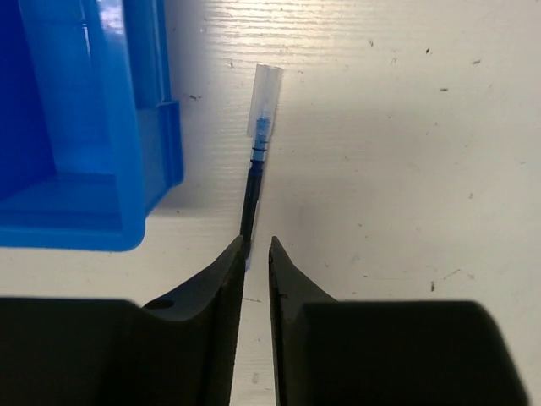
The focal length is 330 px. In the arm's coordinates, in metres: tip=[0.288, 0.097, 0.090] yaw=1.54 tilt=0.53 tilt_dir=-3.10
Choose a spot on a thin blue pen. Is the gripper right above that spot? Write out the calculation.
Thin blue pen: at (252, 182)
Spot straight below the gripper: (266, 190)
Offset right in the image ~ -0.009 m
Offset up in the image ~ 0.007 m
Image right, in the arm's axes = (cos(yaw), sin(yaw)) = (cos(1.54), sin(1.54)) = (0.031, 1.000)
Image up, in the arm's axes = (-sin(yaw), cos(yaw)) = (-1.000, 0.031)
Move = offset right * image right + offset up * image up = -0.009 * (0.031, 1.000) + 0.007 * (-1.000, 0.031) = (-0.007, -0.009) m
Goal = tip + move = (0.288, 0.097) + (-0.007, -0.009) = (0.281, 0.088) m
Length of the move = sqrt((-0.007)**2 + (-0.009)**2) = 0.011 m
Lined up (within 0.02 m)? 0.011 < 0.02, so yes
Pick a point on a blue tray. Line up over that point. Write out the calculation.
Blue tray: at (127, 127)
Spot straight below the gripper: (266, 190)
Offset right in the image ~ -0.050 m
Offset up in the image ~ 0.051 m
Image right, in the arm's axes = (cos(yaw), sin(yaw)) = (cos(1.54), sin(1.54)) = (0.031, 1.000)
Image up, in the arm's axes = (-sin(yaw), cos(yaw)) = (-1.000, 0.031)
Move = offset right * image right + offset up * image up = -0.050 * (0.031, 1.000) + 0.051 * (-1.000, 0.031) = (-0.053, -0.048) m
Goal = tip + move = (0.288, 0.097) + (-0.053, -0.048) = (0.235, 0.049) m
Length of the move = sqrt((-0.053)**2 + (-0.048)**2) = 0.072 m
Lined up to begin with (within 0.02 m)? 0.072 >= 0.02, so no
